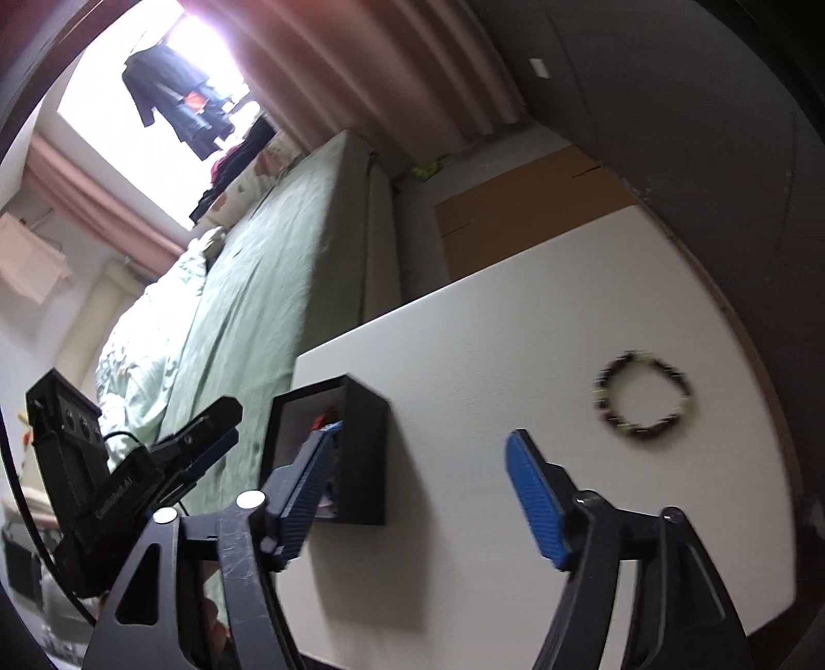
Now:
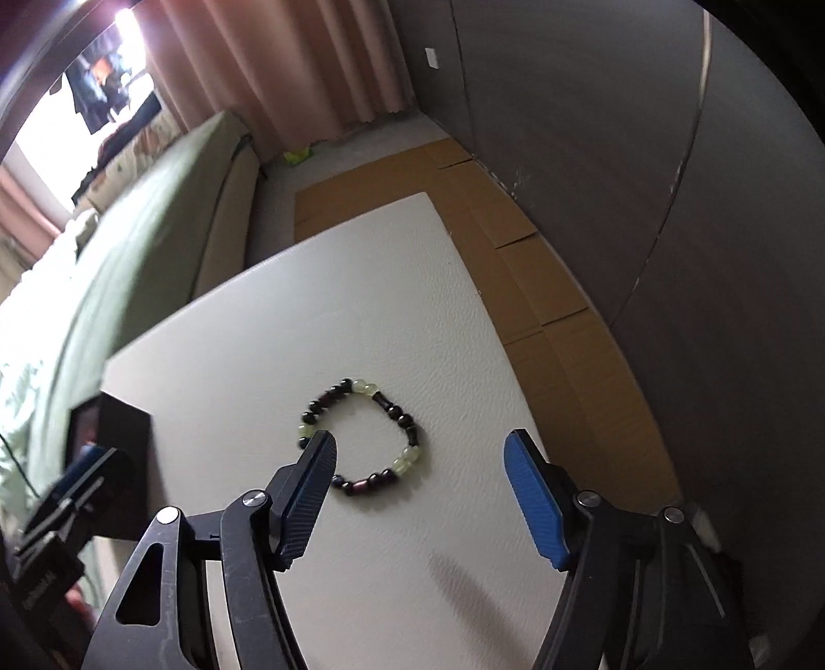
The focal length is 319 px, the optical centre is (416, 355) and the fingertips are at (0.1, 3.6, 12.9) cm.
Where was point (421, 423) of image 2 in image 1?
[690, 378]
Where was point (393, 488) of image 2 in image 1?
[673, 430]
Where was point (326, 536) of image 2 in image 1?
[626, 479]
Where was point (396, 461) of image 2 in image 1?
[677, 408]
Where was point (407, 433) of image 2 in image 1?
[681, 386]
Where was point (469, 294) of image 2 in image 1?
[697, 286]
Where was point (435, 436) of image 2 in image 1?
[698, 388]
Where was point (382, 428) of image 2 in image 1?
[659, 386]
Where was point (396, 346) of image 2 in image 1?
[658, 325]
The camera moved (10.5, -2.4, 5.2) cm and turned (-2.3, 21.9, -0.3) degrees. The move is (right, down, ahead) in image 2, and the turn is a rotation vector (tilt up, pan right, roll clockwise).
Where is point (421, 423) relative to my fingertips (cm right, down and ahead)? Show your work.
In image 1: (690, 378)
Lens distortion: too large to triangulate
Estimated depth ≈ 15.5 cm
Right of the camera = (x - centre x) · depth / focal length = (421 - 416) · 15.5 / 319 = 0.2 cm
Down from the camera = (y - centre y) · depth / focal length = (423 - 355) · 15.5 / 319 = 3.3 cm
Offset = (right, down, depth) - fingertips = (0.2, 3.3, 15.5) - (0.1, 3.6, 12.9) = (0.1, -0.3, 2.6) cm
Between the fingers? no
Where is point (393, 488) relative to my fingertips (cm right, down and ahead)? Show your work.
In image 1: (673, 430)
Lens distortion: too large to triangulate
Estimated depth ≈ 14.4 cm
Right of the camera ≈ -1.1 cm
Down from the camera ≈ 6.5 cm
Offset = (right, down, depth) - fingertips = (-1.1, 6.5, 14.4) - (0.1, 3.6, 12.9) = (-1.2, 2.9, 1.5) cm
Between the fingers? no
